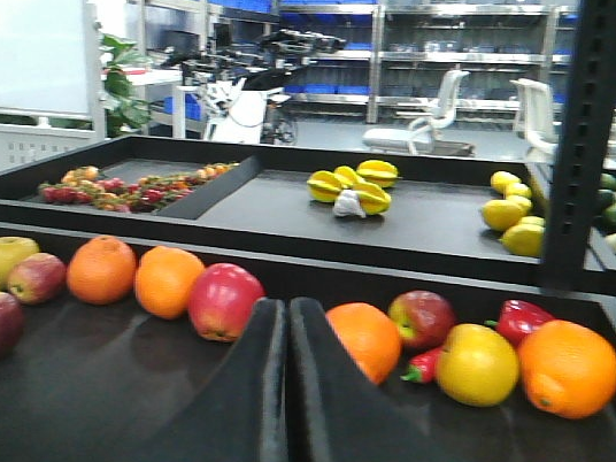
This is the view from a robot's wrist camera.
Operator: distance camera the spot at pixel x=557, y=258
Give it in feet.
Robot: 2.4 ft
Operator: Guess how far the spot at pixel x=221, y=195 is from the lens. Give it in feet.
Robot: 4.3 ft
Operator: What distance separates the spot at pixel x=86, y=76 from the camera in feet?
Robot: 5.0 ft
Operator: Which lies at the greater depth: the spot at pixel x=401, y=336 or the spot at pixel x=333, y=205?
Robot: the spot at pixel x=333, y=205
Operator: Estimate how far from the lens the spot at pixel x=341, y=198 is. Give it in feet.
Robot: 3.9 ft
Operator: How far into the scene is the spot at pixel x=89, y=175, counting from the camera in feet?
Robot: 4.5 ft
